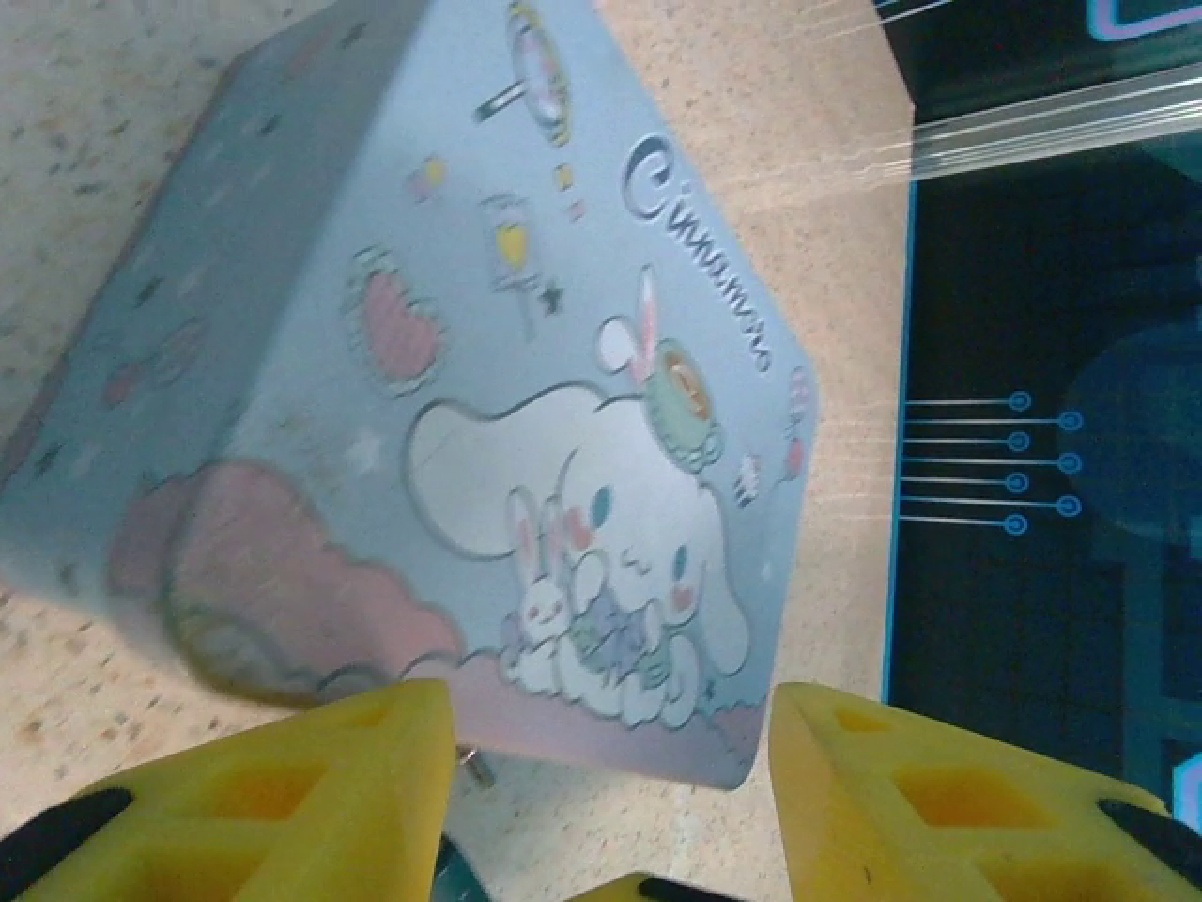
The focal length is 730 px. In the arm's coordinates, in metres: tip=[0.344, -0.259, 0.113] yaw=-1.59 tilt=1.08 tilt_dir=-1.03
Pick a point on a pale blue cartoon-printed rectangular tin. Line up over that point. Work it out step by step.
Pale blue cartoon-printed rectangular tin: at (432, 389)
Spot straight below the gripper: (453, 682)
Offset right in the picture ≈ -0.005 m
Offset up in the picture ≈ 0.043 m
Picture right, in the arm's axes = (cos(yaw), sin(yaw)) = (cos(-1.59), sin(-1.59)) = (-0.019, -1.000)
Picture up, in the arm's axes = (-sin(yaw), cos(yaw)) = (1.000, -0.019)
Move = offset right · picture right + offset up · picture up = -0.005 · (-0.019, -1.000) + 0.043 · (1.000, -0.019) = (0.043, 0.004) m
New position = tip + move = (0.344, -0.259) + (0.043, 0.004) = (0.387, -0.255) m
Distance to move = √(0.043² + 0.004²) = 0.043 m
Lined up before the move (within 0.02 m)? 0.043 ≥ 0.02, so no
